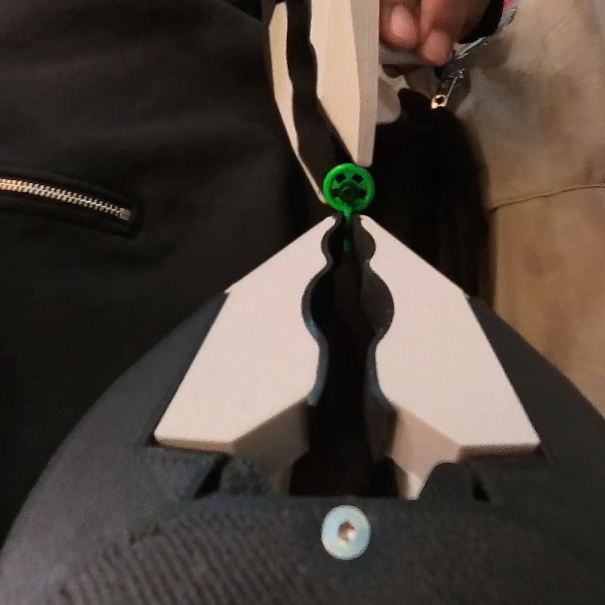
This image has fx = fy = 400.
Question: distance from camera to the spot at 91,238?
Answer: ~217 millimetres

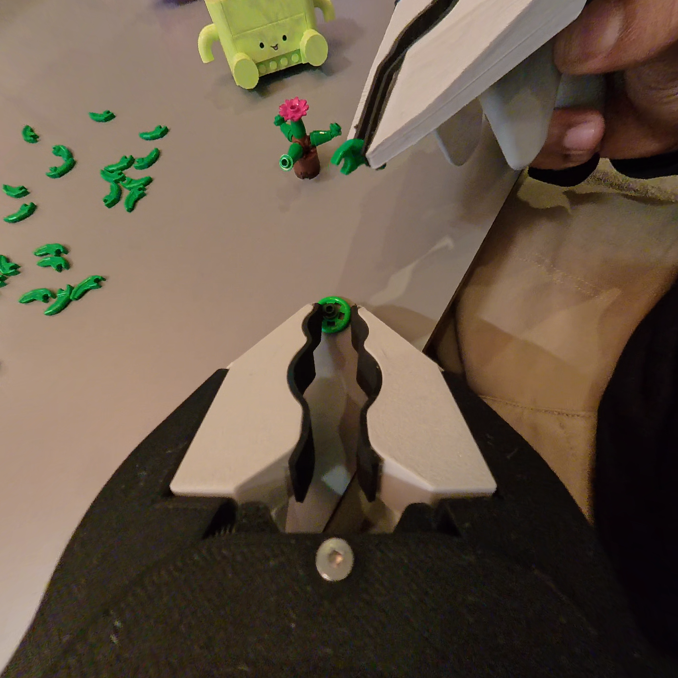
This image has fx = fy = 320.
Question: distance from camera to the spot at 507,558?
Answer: ~53 millimetres

